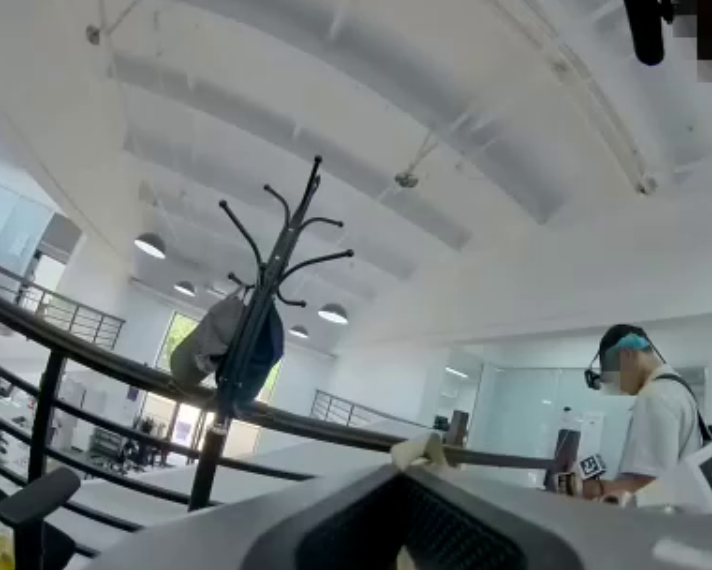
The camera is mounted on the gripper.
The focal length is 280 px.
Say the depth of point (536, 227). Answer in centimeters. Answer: 295.3 cm
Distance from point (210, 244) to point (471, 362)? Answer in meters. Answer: 5.283 m
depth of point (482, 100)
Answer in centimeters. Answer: 205.4 cm
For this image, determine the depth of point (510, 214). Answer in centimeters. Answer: 304.9 cm
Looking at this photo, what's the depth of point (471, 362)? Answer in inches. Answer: 177.1 in
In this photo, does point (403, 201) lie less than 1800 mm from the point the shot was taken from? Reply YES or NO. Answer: NO
